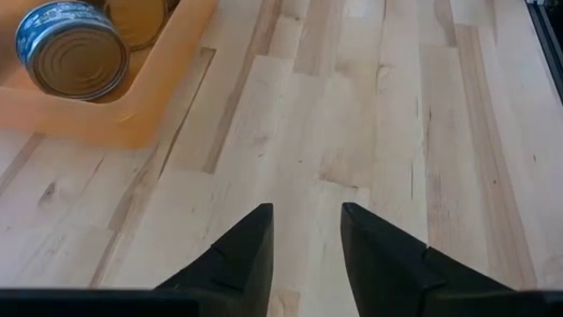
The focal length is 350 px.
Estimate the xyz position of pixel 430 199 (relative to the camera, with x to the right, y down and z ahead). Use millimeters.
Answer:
(122, 33, 285)

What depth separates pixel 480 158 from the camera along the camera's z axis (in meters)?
0.309

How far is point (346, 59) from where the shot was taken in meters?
0.377

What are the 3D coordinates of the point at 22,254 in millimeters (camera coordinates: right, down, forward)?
(-191, 70, 252)

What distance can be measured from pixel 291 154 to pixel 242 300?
25.2 cm

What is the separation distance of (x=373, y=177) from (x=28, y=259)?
0.272 m

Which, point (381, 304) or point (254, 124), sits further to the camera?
point (254, 124)

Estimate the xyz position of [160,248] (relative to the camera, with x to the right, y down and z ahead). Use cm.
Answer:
(-9.0, 6.7, 25.7)

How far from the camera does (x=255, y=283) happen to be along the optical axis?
6.7 cm

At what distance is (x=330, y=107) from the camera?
1.108 ft

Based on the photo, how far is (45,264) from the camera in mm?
248

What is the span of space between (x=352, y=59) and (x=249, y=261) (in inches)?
13.59

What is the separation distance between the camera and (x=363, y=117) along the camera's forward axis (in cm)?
33.2

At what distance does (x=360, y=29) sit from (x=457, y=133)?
16.8 cm

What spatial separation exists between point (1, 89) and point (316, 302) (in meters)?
0.278

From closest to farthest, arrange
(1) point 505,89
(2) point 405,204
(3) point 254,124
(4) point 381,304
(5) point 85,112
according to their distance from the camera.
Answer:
(4) point 381,304
(5) point 85,112
(2) point 405,204
(3) point 254,124
(1) point 505,89

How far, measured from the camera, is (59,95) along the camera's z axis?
1.011ft

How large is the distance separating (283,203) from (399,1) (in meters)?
0.321

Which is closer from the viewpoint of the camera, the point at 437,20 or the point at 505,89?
the point at 505,89

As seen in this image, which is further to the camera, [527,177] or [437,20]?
[437,20]

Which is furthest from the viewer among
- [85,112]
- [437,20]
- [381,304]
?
[437,20]

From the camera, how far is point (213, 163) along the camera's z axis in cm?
30.0

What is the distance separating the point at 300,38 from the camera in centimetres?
39.5
